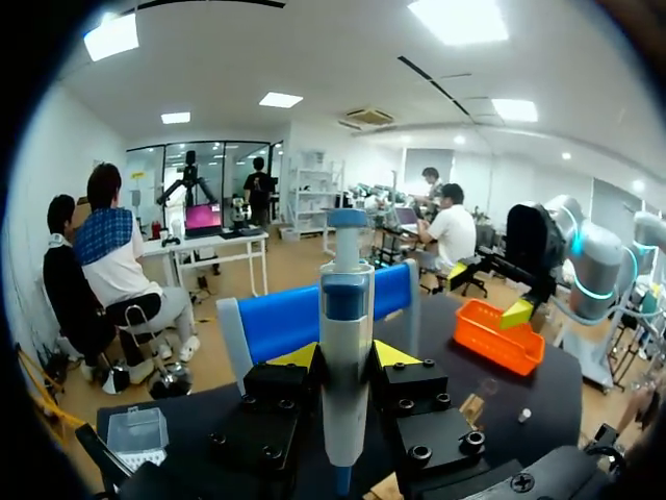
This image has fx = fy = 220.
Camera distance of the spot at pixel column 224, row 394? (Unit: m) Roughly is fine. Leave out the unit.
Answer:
0.3
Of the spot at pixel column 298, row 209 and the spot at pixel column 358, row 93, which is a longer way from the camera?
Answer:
spot at pixel column 298, row 209
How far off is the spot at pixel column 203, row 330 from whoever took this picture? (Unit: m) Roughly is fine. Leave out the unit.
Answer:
1.5
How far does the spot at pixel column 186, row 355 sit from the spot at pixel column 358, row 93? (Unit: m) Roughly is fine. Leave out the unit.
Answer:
3.7
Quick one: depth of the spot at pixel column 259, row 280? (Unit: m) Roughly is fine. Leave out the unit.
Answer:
2.6
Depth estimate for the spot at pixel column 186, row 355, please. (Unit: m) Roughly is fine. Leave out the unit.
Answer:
1.2
